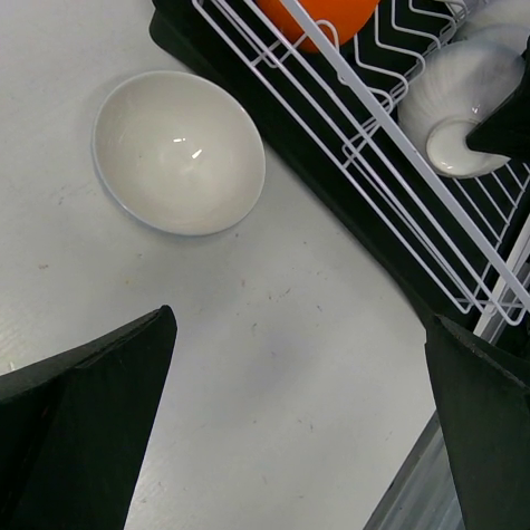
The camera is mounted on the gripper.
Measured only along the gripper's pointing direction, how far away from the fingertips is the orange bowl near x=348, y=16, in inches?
approximately 9.7 in

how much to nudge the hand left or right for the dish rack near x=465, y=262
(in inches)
5.7 in right

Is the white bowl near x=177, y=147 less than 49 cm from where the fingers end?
yes

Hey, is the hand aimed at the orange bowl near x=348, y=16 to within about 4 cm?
yes

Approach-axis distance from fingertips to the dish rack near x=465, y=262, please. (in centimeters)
approximately 18.9 cm

